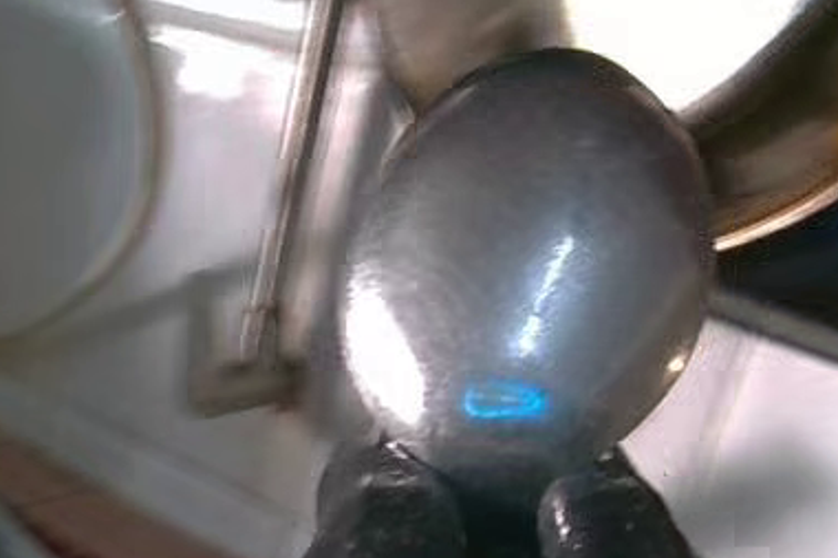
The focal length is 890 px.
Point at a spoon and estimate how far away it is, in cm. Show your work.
Position in the image: (523, 294)
Edge pixels: (369, 204), (694, 336)
Span in the image = √((694 - 369)² + (336 - 204)²) = 351 px
Actual span ≈ 3.6 cm
Depth = focal length · actual span / span in the image = 890 · 3.6 / 351 = 9.1 cm
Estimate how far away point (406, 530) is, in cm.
7.1
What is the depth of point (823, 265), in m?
0.307
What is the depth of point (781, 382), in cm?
36.1
